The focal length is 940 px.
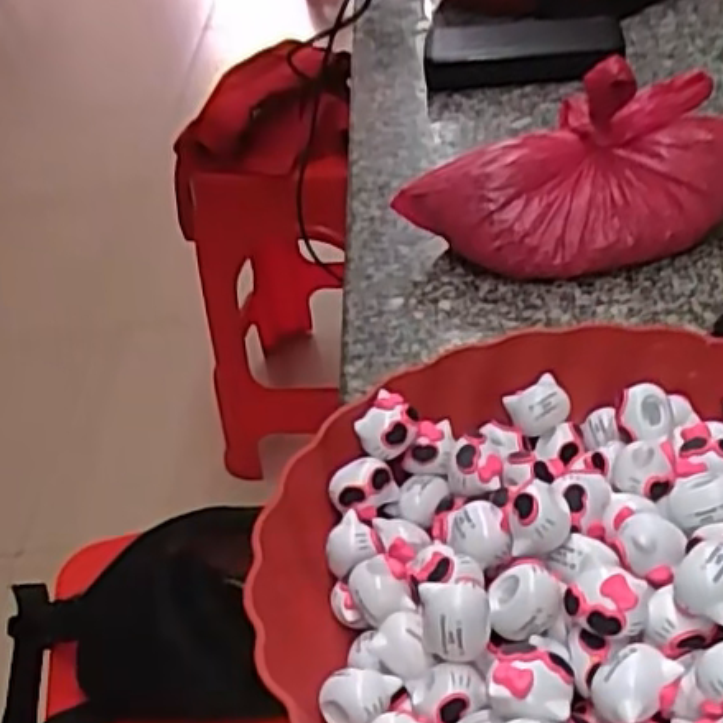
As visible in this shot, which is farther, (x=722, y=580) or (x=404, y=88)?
(x=404, y=88)

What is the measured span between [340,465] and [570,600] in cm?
12.5

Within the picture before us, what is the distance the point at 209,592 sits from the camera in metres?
0.65

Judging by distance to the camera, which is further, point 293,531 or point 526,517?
point 293,531

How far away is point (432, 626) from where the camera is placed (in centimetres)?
28.2

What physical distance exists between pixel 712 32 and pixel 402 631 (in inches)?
29.90

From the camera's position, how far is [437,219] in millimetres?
585

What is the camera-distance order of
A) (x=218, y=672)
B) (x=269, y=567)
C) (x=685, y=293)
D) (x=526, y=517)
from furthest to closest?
(x=218, y=672) > (x=685, y=293) > (x=269, y=567) > (x=526, y=517)

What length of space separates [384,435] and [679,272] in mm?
249

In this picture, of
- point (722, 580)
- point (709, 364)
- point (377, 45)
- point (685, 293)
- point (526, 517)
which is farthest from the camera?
point (377, 45)

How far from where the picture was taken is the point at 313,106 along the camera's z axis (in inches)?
55.47

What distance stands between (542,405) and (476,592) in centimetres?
13.7

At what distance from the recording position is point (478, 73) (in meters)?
0.81

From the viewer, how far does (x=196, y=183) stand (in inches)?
58.07

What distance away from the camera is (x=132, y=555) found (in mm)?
664

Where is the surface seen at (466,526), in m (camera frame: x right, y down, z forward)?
(0.036, 0.057, 0.316)

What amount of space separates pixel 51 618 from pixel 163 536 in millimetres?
131

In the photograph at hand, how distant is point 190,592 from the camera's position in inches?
25.58

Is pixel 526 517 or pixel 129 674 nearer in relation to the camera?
pixel 526 517

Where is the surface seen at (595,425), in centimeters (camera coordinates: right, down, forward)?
(10.2, 2.8, 40.3)

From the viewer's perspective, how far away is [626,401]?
0.36 m

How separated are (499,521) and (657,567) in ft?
0.18

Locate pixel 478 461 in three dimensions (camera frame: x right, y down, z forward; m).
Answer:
(0.046, 0.040, 0.364)
